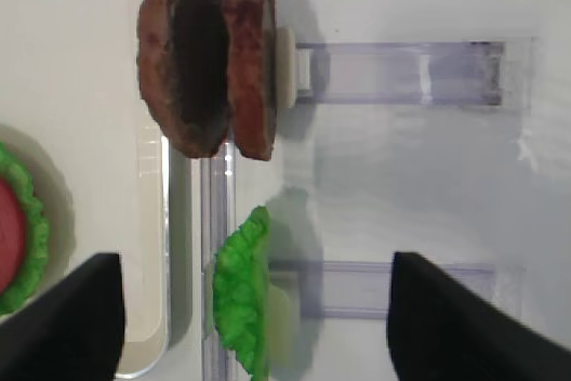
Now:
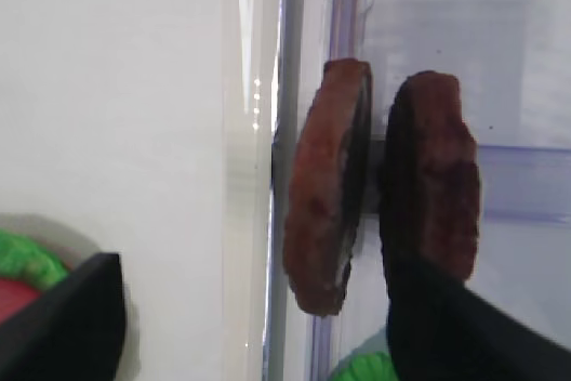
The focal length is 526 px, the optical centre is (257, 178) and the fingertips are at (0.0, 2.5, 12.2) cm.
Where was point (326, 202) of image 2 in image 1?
[158, 35]
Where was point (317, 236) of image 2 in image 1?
[154, 61]
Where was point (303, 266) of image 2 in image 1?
[150, 86]
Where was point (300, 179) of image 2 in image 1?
[142, 22]
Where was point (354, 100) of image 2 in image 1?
out of view
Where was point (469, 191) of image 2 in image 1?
[252, 19]
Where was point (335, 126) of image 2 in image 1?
out of view
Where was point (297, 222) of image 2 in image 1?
[142, 53]
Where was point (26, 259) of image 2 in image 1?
out of view
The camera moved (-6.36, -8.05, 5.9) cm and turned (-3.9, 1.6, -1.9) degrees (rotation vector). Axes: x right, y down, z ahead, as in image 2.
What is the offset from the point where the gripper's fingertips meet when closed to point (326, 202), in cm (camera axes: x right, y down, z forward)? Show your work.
Same point in image 1: (158, 35)
Lens distortion: small
Without the rotation = (158, 35) rotated by (3.9, -1.6, 1.9) degrees = (146, -9)
Disparity in y = -9 - 202 = -211 px
Pixels from centre = -9 - 178 = -187 px
Depth = (focal length * move down - pixels from centre * move ahead) / disparity = (526 * (-8.05) - (-187) * 5.9) / (-211) = (-4234.3 - (-1103.3)) / (-211) = -3131 / (-211) = 14.8 cm
Right of the camera = (x - centre x) * depth / focal length = (326 - 257) * 14.8 / 526 = 1.9 cm
Down from the camera = (y - centre y) * depth / focal length = (202 - 178) * 14.8 / 526 = 0.7 cm
Offset = (right, down, depth) - fingertips = (1.9, 0.7, 14.8) - (0.0, 2.5, 12.2) = (1.9, -1.8, 2.6) cm
Would closing now pinch that exact spot? no
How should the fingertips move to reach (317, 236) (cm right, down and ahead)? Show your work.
Same point in image 1: (154, 61)
Lens distortion: small
Without the rotation = (154, 61) rotated by (3.9, -1.6, 1.9) degrees = (141, 18)
Disparity in y = 18 - 236 = -218 px
Pixels from centre = 18 - 178 = -160 px
Depth = (focal length * move down - pixels from centre * move ahead) / disparity = (526 * (-8.05) - (-160) * 5.9) / (-218) = (-4234.3 - (-944)) / (-218) = -3290.3 / (-218) = 15.1 cm
Right of the camera = (x - centre x) * depth / focal length = (317 - 257) * 15.1 / 526 = 1.7 cm
Down from the camera = (y - centre y) * depth / focal length = (236 - 178) * 15.1 / 526 = 1.7 cm
Offset = (right, down, depth) - fingertips = (1.7, 1.7, 15.1) - (0.0, 2.5, 12.2) = (1.7, -0.8, 2.9) cm
Would closing now pinch that exact spot? no
